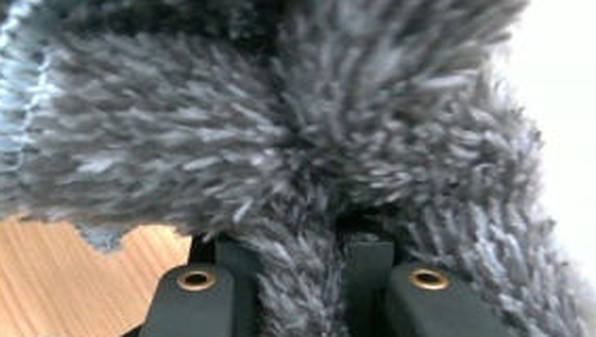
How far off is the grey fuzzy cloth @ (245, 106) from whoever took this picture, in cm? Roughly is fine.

~7 centimeters.

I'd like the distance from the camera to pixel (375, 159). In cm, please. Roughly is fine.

~8 centimeters.

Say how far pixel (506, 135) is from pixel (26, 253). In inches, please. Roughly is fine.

~7 inches.

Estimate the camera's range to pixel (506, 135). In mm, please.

~80 millimeters.

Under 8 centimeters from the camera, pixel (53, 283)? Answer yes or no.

No.

